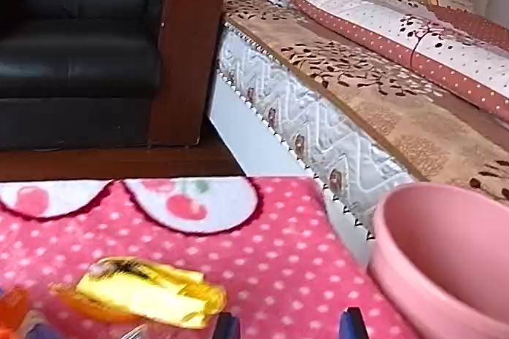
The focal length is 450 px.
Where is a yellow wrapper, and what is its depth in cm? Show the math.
Position in the image: (118, 286)
Endpoints: (139, 317), (146, 261)
Size in pixels = sqrt((146 - 139)**2 + (317 - 261)**2) = 56 px
Physical size ~ 3.3 cm
Distance = focal length * physical size / size in pixels = 450 * 3.3 / 56 = 26.5 cm
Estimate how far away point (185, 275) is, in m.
0.240
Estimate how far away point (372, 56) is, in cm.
105.0
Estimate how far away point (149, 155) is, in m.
1.400
